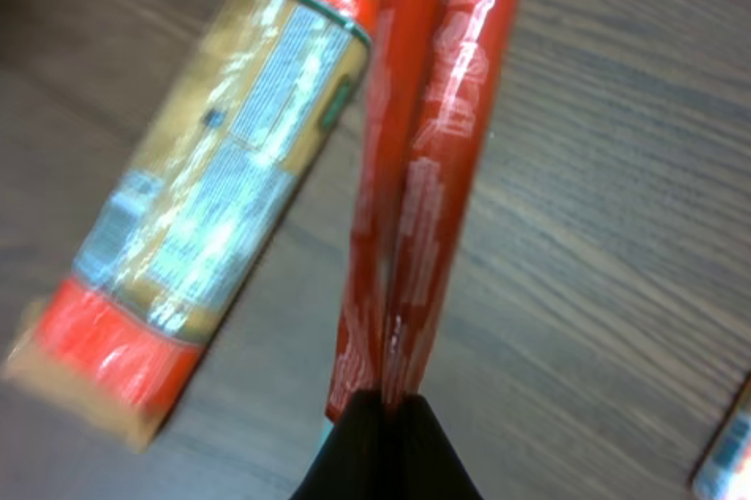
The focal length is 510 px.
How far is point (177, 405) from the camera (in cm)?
28.0
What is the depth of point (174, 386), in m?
0.263
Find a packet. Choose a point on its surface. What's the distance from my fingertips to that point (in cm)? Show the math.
Where the fingertips would meet: at (394, 419), depth ≈ 9.5 cm
Packet: at (109, 344), depth ≈ 25.3 cm
Ahead = object depth - fingertip depth = 25.3 - 9.5 = 15.8 cm
Right of the fingertips ≈ -14.2 cm
Down from the fingertips ≈ 2.2 cm
Total distance = √(ahead² + right² + down²) = √(15.8² + (-14.2)² + 2.2²) = 21.4 cm
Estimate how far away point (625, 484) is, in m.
0.265
